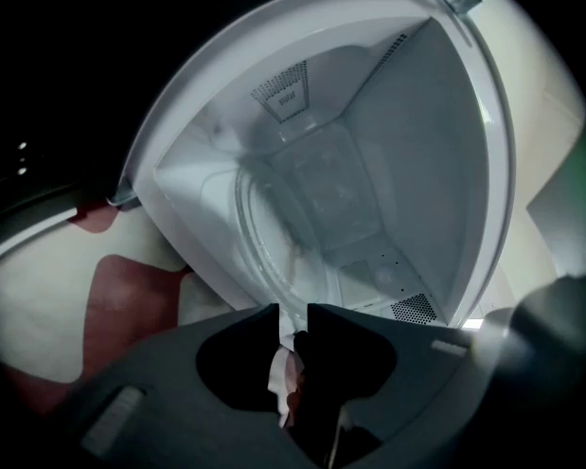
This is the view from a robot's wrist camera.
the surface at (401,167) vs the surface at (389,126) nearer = the surface at (389,126)
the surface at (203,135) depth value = 7.8 cm
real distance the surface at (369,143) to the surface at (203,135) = 25.5 cm
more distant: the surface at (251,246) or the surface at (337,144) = the surface at (337,144)
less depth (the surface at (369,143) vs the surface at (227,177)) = the surface at (227,177)
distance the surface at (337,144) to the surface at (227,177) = 23.2 cm
